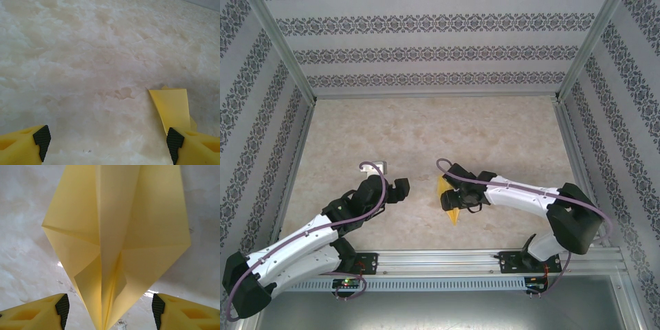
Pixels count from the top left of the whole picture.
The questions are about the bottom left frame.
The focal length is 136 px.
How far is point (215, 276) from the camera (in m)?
0.11
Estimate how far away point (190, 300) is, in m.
0.12
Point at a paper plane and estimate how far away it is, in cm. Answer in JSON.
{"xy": [144, 227], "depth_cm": 10.4}
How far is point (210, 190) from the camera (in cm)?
10.4
